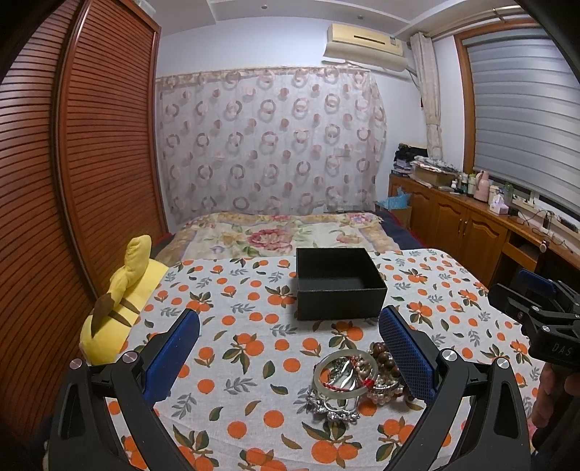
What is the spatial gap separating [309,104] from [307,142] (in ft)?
1.280

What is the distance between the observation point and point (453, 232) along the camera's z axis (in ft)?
4.435

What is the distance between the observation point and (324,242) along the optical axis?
122.4 cm

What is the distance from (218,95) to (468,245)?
97.32 inches

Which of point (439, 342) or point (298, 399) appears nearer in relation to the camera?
point (298, 399)

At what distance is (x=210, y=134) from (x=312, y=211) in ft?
4.294

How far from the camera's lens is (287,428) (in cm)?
17.1

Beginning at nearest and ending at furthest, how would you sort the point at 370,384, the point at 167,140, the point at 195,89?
the point at 370,384, the point at 195,89, the point at 167,140

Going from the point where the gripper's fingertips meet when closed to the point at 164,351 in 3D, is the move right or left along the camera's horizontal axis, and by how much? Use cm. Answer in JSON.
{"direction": "left", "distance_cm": 5.0}

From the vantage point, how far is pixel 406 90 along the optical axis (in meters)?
1.789

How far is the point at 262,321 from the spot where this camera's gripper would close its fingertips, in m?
0.206

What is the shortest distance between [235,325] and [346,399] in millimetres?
190

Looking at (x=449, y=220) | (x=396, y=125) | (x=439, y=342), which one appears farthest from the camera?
(x=396, y=125)

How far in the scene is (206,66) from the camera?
1549 millimetres

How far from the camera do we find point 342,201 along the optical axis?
227.9 centimetres

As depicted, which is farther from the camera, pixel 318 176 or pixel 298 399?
pixel 318 176

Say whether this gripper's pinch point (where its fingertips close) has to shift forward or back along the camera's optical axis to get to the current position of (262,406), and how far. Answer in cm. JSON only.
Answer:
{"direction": "forward", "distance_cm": 6.4}

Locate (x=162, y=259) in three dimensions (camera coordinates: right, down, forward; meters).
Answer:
(-0.600, 0.063, 0.934)

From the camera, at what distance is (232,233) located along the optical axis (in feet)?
4.261

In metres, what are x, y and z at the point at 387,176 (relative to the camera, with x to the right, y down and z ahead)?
(1.098, -0.790, 2.258)

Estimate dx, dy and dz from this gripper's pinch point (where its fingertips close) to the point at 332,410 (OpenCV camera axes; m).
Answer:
(0.044, 0.133, 0.049)

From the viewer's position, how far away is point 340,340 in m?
0.282

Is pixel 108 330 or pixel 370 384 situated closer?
pixel 370 384

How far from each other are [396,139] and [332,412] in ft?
8.403

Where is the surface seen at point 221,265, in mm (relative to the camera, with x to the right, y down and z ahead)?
(-147, 39, 462)

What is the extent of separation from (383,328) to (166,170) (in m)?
2.391

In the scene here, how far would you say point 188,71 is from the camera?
154.0cm
